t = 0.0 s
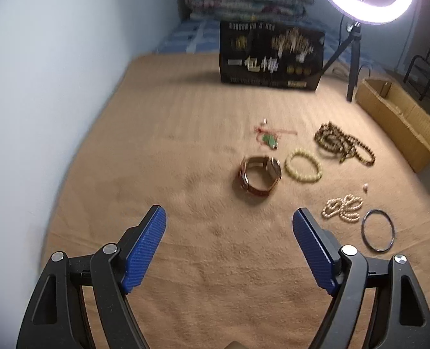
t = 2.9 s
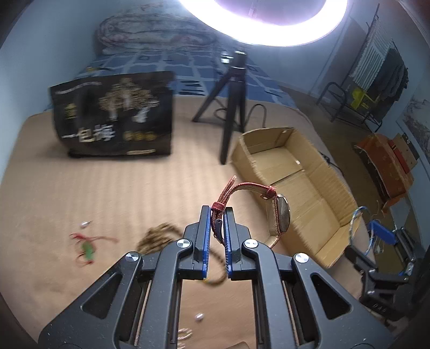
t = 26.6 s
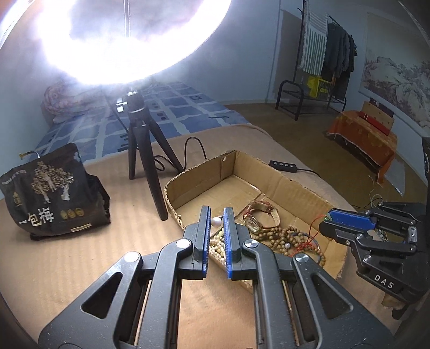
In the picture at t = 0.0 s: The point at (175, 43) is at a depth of 65.4 cm.
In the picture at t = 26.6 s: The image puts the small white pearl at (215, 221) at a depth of 24.9 cm.
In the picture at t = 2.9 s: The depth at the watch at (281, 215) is 10.4 cm.
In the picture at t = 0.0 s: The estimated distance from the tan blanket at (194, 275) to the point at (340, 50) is 57.2 cm.
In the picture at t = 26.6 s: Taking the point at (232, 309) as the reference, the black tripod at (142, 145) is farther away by 6.9 cm.
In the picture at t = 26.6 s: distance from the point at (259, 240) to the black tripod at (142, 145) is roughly 22.1 cm
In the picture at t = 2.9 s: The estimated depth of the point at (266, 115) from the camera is 45.6 cm.
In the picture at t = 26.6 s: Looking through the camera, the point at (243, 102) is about 180.1 cm away.
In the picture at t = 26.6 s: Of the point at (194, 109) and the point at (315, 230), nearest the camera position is the point at (315, 230).
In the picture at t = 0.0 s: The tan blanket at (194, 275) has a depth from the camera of 20.9 cm.
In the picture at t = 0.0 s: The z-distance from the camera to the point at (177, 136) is 32.8 cm.
